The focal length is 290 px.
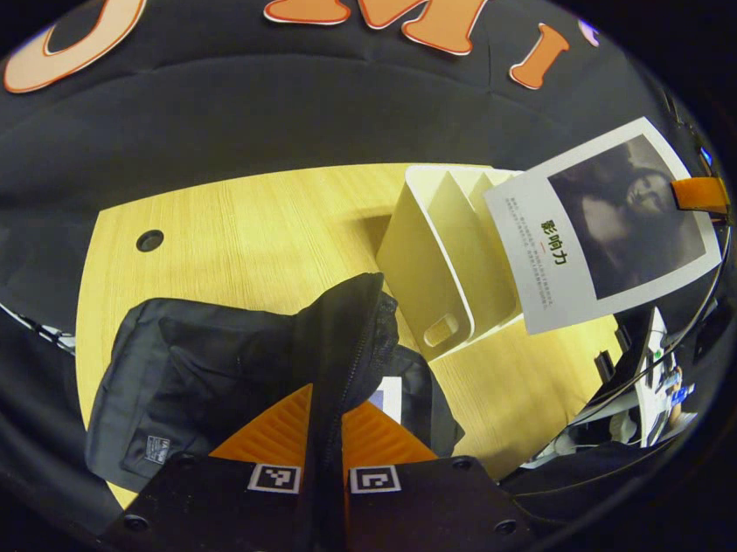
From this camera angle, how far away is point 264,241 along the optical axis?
442 millimetres

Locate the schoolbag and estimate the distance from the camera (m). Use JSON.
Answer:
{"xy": [250, 372], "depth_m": 0.259}

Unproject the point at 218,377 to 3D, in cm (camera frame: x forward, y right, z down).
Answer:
(24.7, -15.6, 12.4)

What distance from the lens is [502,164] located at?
0.804m

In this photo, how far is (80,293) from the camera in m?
0.290

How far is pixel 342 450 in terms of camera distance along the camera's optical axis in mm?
82

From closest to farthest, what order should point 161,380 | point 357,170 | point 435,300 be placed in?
point 161,380 → point 435,300 → point 357,170

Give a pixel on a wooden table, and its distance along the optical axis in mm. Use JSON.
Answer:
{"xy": [250, 224], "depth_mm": 454}

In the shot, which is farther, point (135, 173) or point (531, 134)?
point (531, 134)

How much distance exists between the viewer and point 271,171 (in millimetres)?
522

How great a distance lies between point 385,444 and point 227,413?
224mm

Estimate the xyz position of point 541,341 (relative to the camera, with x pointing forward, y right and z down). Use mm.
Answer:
(480, 362, 144)

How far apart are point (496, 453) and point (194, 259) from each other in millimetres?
627

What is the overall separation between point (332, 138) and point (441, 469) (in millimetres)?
581

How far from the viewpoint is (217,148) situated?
1.312 feet

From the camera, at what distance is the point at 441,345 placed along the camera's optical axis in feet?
1.133

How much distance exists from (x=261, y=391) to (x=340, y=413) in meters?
0.194

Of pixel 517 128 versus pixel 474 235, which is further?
pixel 517 128

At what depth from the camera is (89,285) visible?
0.304m
